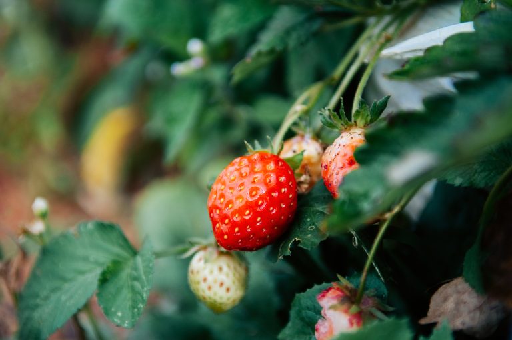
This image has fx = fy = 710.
Q1. Estimate how far from the lens the plant stem at <320, 87> is. A rough figure will do. Answer in a sentence.
A1. It's roughly 11 inches from the lens.

Q2. Estimate how far from the lens the ripe red strawberry at <253, 201> is. A rough figure will do. Answer in a sentence.
A2. It's roughly 9 inches from the lens.

Q3. Estimate how far from the lens the strawberry with damaged flesh at <346, 141> is. A rough figure will do. Answer in a sentence.
A3. It's roughly 9 inches from the lens.

Q4. Estimate how far from the lens the surface at <124, 287> is. A rough figure will do. Answer in a sentence.
A4. It's roughly 10 inches from the lens.

Q5. Estimate how far from the lens the pale green unripe fruit is. A rough figure will do. Answer in a sentence.
A5. It's roughly 10 inches from the lens.

Q6. Estimate how far from the lens the surface at <428, 117> is. A rough figure will do. Answer in a sentence.
A6. It's roughly 7 inches from the lens.

Q7. I'm wondering how far the ripe red strawberry at <253, 201> is from the plant stem at <320, 87>. A rough figure will do. Answer in a sentence.
A7. They're about 3 inches apart.

Q8. Work out how far the surface at <451, 252> is from the camera's viewpoint. A rough figure will do. Tell me briefly.
A8. Roughly 11 inches from the viewpoint.

